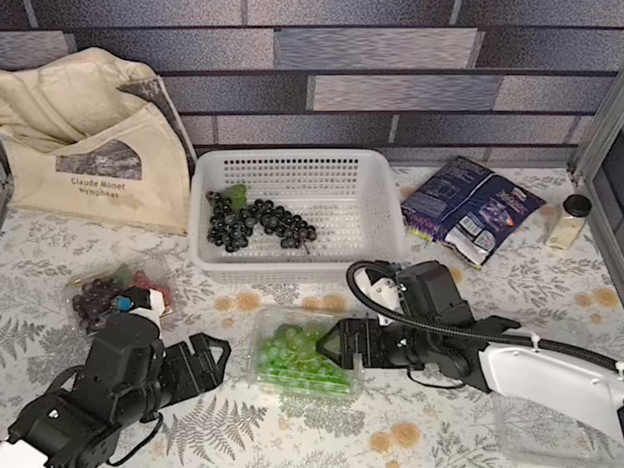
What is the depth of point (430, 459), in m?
0.871
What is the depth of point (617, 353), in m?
0.975
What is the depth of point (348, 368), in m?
0.806
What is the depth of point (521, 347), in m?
0.615
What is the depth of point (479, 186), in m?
1.139
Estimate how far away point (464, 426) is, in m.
0.903
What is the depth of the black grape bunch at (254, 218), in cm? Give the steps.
Opposite edges: (207, 218), (302, 218)
Physical span ≈ 17.8 cm
Span in pixels = 302 − 207 = 95 px
Focal length ≈ 610 px
Distance from the camera = focal length × physical span / span in pixels = 610 × 17.8 / 95 = 114.3 cm
